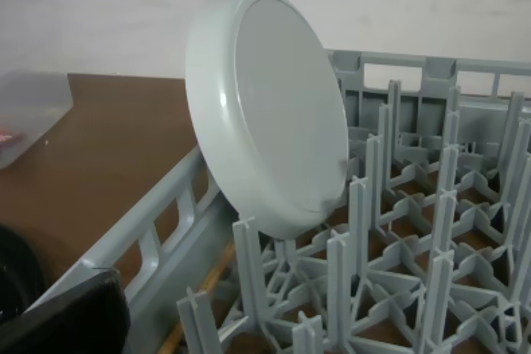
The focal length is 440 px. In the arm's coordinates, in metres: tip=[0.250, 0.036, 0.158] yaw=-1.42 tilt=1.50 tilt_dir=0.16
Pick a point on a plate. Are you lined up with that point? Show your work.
Plate: pixel (269, 109)
Spot straight below the gripper: below the image
Offset right in the image ≈ -0.042 m
Offset up in the image ≈ 0.181 m
Image right, in the arm's axes = (cos(yaw), sin(yaw)) = (cos(-1.42), sin(-1.42)) = (0.150, -0.989)
Image up, in the arm's axes = (-sin(yaw), cos(yaw)) = (0.989, 0.150)
Move = offset right · image right + offset up · image up = -0.042 · (0.150, -0.989) + 0.181 · (0.989, 0.150) = (0.173, 0.069) m
Target = tip + move = (0.250, 0.036) + (0.173, 0.069) = (0.423, 0.105) m
Distance to move = √(0.173² + 0.069²) = 0.186 m
Lined up (within 0.02 m)? 0.186 ≥ 0.02, so no
